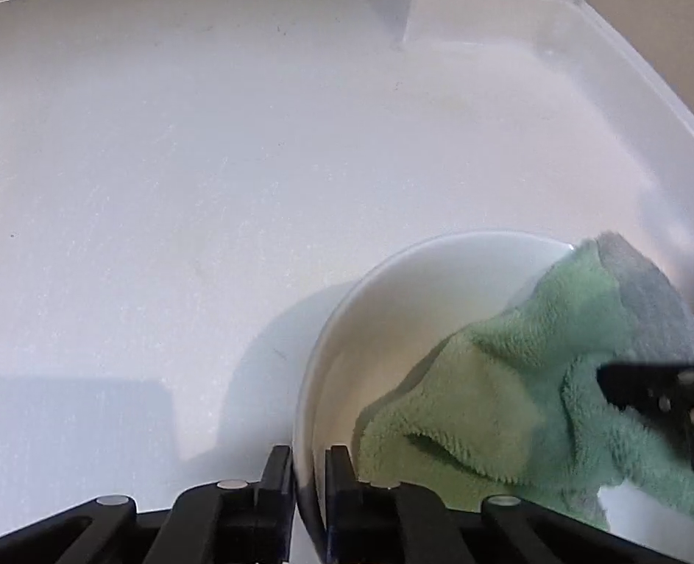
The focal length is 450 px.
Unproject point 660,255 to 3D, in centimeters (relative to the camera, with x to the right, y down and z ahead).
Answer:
(20.5, -2.5, 25.1)

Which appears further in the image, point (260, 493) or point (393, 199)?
point (393, 199)

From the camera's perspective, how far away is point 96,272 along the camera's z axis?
0.539 feet

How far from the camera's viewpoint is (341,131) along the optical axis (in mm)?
237

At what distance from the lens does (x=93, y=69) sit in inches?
9.50

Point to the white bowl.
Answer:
(430, 265)

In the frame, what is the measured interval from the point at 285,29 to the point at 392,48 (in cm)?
7.9

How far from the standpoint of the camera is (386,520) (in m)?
0.089

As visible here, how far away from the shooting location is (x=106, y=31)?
27.5 centimetres

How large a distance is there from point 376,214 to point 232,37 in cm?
18.8

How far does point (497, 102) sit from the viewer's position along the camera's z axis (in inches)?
11.83

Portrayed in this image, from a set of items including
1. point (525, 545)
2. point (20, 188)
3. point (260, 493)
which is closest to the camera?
point (525, 545)

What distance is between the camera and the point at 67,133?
8.03 inches

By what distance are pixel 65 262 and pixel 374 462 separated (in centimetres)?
14.6

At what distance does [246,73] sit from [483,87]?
0.168 meters

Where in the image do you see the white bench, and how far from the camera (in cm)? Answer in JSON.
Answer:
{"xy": [136, 184], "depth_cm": 19.2}

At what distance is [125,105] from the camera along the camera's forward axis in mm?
223

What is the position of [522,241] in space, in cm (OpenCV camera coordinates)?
(6.7, -1.7, 16.7)

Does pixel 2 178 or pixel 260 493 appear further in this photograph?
pixel 2 178
